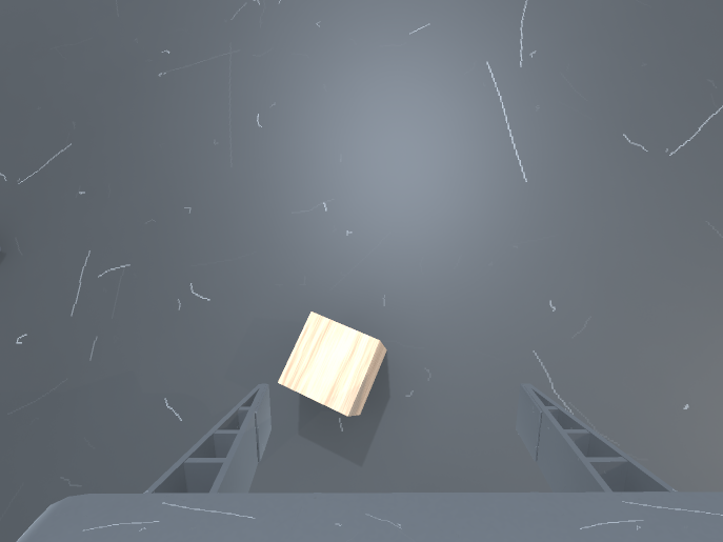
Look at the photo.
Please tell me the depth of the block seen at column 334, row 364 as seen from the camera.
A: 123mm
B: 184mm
B
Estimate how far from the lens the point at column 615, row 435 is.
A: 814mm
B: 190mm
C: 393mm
B
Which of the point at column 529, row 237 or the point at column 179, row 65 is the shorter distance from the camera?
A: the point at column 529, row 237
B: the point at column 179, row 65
A
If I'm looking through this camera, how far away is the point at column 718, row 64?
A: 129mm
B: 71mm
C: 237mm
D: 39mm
C
